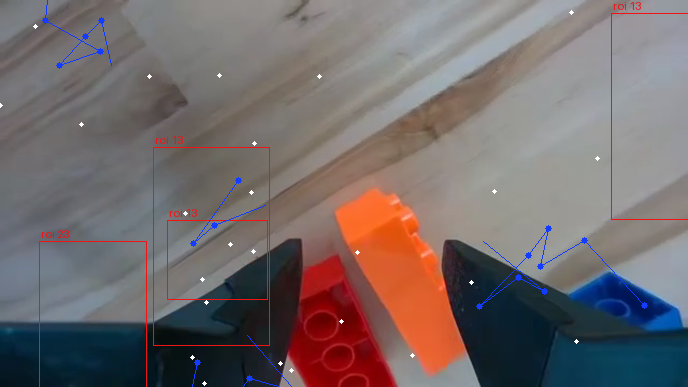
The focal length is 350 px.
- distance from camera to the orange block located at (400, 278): 5 inches.
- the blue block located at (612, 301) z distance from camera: 6 inches.
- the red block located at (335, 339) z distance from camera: 5 inches.
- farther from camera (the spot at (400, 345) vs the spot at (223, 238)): The spot at (400, 345).
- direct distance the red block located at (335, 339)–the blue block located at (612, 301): 5 inches.
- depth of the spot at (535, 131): 6 inches.
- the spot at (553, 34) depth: 5 inches.
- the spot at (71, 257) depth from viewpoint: 5 inches.
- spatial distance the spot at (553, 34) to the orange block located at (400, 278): 4 inches.
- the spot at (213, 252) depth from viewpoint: 5 inches.
